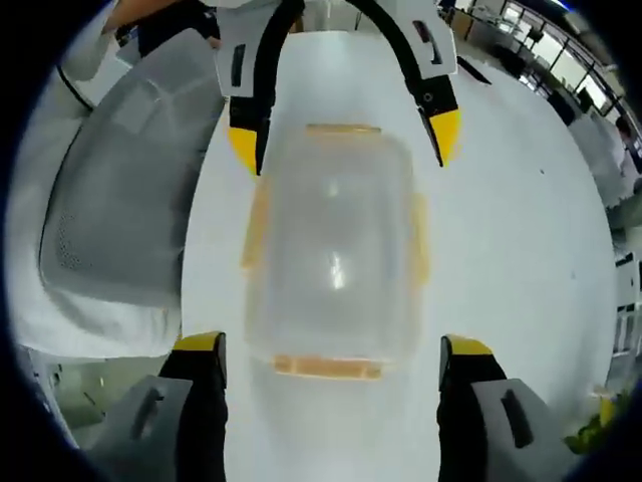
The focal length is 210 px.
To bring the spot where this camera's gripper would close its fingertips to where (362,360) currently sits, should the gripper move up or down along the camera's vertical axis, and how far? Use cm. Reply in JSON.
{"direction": "down", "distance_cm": 5.0}

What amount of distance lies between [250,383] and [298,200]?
0.627ft

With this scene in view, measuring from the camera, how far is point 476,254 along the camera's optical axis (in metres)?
0.19

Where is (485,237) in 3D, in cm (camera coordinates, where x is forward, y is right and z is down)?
(19.9, 18.2, -0.8)

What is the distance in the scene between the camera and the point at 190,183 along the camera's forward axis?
252 mm

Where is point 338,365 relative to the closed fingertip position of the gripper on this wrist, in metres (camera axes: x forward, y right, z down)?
(0.041, -0.003, 0.053)

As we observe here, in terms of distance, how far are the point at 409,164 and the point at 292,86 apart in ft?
0.75

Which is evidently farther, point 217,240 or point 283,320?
point 217,240

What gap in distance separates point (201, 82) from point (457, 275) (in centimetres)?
47.5

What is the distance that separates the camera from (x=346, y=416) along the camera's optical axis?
6.04 inches

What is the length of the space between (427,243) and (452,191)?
3.11 inches

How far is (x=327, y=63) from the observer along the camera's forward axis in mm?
295

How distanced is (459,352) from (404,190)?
178 millimetres

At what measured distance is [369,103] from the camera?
25.5 centimetres

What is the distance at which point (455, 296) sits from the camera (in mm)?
183

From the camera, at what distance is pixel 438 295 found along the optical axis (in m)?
0.18

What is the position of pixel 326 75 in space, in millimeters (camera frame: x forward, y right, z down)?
(279, -4, -288)

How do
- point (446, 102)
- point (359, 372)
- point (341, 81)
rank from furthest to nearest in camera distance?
point (341, 81) > point (359, 372) > point (446, 102)

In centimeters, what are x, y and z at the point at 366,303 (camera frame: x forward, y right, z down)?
(18.4, 3.4, 5.3)

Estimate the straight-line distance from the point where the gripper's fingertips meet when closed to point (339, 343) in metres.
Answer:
0.06

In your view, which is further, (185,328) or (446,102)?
(185,328)

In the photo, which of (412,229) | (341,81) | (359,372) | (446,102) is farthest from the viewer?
(341,81)

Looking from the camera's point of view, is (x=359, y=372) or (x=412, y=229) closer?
(x=359, y=372)

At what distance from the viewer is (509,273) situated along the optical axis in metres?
0.19

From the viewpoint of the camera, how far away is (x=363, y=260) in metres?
0.20

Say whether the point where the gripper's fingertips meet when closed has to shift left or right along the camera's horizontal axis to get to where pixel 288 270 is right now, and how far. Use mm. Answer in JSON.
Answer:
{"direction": "left", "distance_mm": 49}

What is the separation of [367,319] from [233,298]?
12.8 cm
